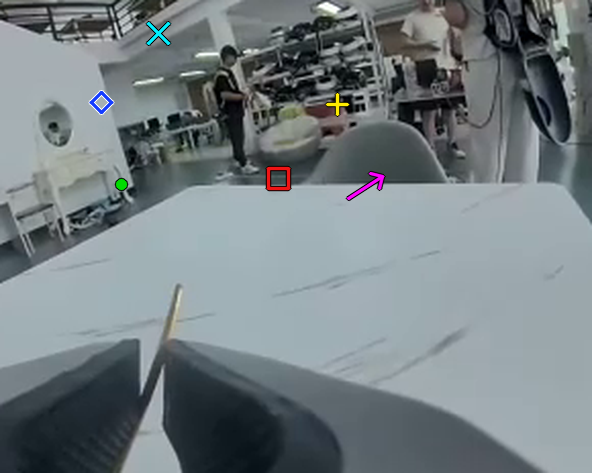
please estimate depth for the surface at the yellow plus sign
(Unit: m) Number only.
4.78
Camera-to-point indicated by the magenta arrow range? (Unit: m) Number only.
0.89
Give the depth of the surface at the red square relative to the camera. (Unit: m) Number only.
3.49
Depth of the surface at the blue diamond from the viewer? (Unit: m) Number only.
3.24
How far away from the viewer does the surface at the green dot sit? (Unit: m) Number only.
3.41
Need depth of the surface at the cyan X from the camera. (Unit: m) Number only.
4.15
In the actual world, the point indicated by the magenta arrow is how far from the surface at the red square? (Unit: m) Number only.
2.67
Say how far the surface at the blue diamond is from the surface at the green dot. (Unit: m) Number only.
1.20
